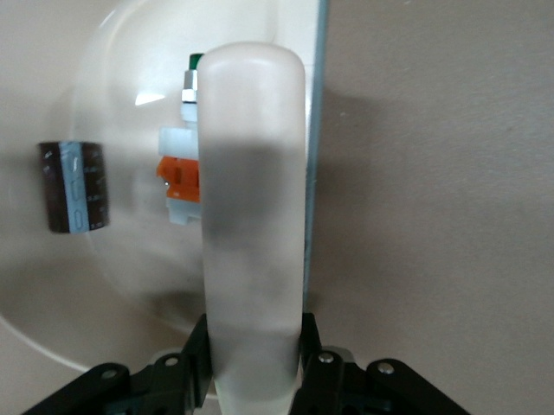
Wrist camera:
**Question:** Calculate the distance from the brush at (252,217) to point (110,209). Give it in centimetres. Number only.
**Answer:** 13.2

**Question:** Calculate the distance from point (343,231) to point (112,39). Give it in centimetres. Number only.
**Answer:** 16.5

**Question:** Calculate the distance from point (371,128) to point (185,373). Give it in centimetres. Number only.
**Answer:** 12.8

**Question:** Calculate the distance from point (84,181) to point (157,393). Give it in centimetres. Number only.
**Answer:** 13.7

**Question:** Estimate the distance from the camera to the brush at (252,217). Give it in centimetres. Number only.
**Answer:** 10.8

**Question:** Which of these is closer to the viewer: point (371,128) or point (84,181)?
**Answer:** point (371,128)

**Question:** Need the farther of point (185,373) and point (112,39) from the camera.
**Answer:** point (112,39)

